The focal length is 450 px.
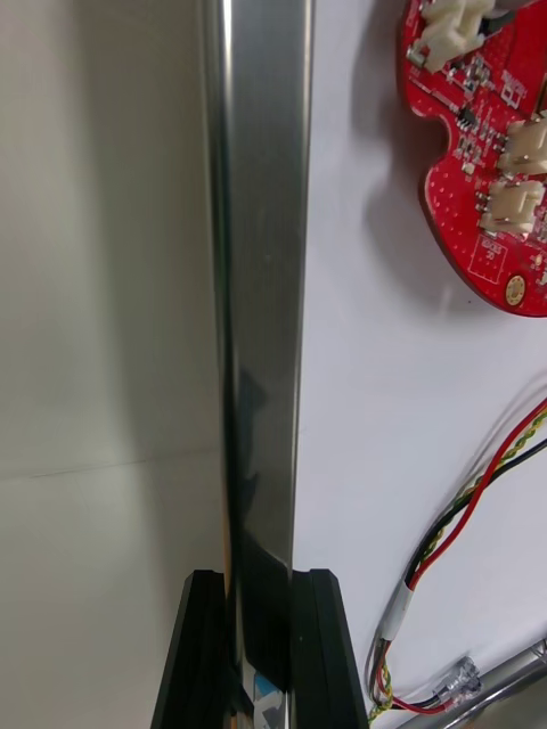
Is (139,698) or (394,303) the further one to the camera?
(139,698)

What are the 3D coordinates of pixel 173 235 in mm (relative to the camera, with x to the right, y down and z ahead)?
(-18, -26, 92)

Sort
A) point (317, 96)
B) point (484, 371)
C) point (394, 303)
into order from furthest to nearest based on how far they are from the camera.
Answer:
point (484, 371) > point (394, 303) > point (317, 96)

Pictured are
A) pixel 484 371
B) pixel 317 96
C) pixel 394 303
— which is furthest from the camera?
pixel 484 371

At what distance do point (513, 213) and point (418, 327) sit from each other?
3.6 centimetres

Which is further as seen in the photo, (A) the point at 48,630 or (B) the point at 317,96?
(A) the point at 48,630

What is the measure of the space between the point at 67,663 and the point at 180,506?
0.064 metres

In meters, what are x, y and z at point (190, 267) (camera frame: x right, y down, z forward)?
(-0.016, -0.021, 0.096)

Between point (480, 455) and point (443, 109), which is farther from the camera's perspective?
point (480, 455)

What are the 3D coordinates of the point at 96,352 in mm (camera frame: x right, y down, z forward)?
(-36, -3, 97)

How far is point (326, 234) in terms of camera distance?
4.10 inches

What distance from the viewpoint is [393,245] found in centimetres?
11.1

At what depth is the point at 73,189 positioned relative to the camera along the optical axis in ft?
0.271

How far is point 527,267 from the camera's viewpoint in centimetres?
11.9

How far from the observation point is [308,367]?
0.119 m

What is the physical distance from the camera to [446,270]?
121 millimetres

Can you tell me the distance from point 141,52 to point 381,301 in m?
0.076

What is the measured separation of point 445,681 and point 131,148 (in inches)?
11.58

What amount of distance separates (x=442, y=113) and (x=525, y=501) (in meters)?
0.163

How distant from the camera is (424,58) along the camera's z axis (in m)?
0.089

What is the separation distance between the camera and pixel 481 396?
14.9 centimetres

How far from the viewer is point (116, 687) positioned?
0.484ft

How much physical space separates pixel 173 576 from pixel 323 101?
0.131 m
